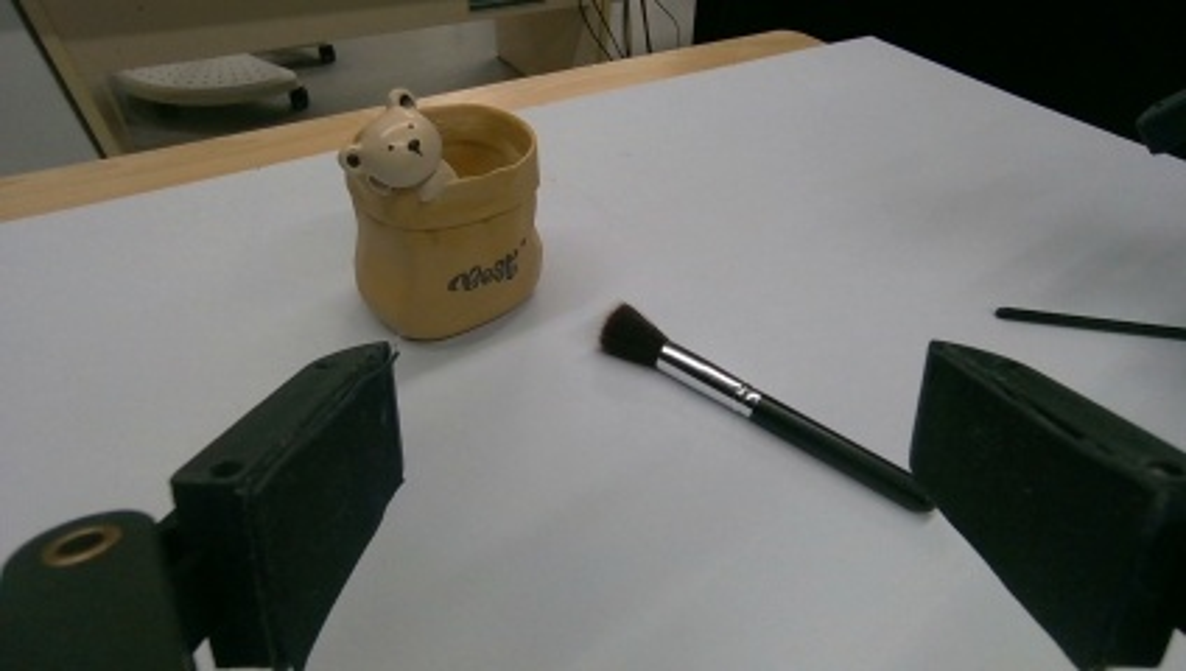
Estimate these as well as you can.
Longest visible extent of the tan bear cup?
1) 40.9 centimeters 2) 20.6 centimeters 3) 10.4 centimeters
3)
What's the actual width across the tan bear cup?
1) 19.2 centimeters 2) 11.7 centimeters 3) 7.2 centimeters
3)
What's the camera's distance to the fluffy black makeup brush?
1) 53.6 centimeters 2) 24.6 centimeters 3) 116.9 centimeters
2)
